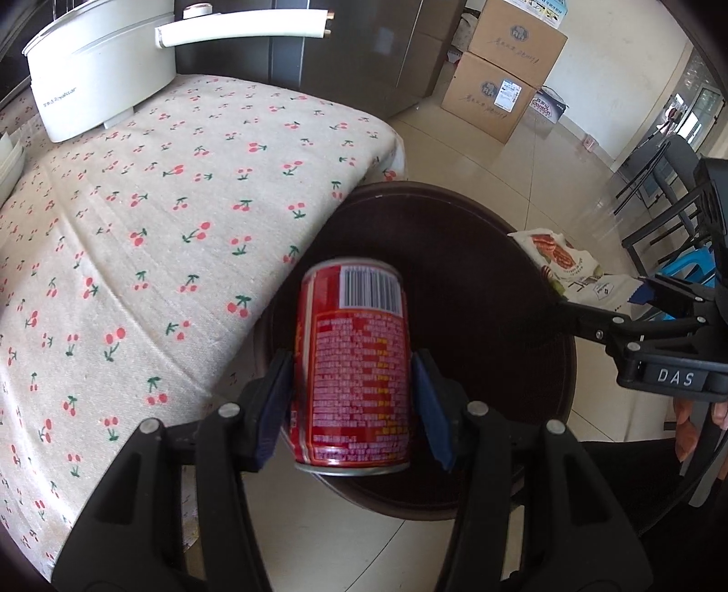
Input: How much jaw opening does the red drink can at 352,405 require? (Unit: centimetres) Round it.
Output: 4 centimetres
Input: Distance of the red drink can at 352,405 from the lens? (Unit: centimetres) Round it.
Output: 9 centimetres
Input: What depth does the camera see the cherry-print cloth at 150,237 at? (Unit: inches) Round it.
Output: 5 inches
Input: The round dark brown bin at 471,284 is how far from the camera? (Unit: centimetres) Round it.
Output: 29 centimetres
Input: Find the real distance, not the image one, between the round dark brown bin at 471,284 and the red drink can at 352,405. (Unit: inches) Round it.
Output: 10 inches
